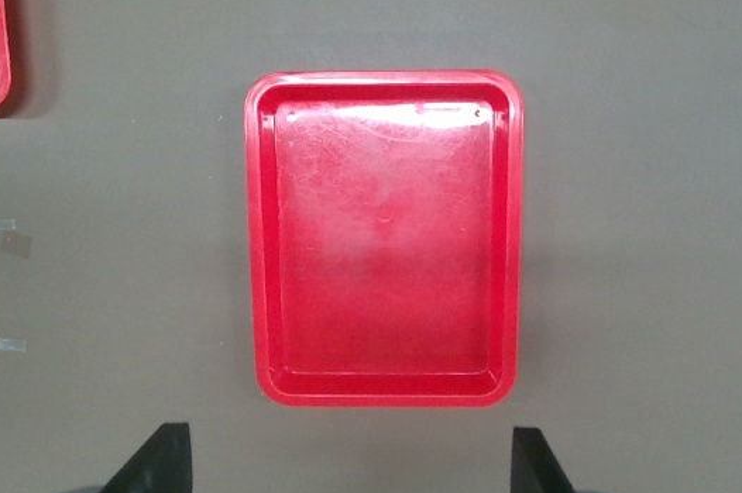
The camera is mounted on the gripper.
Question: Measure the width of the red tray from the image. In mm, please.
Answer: 266 mm.

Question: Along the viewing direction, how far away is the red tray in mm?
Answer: 561 mm.

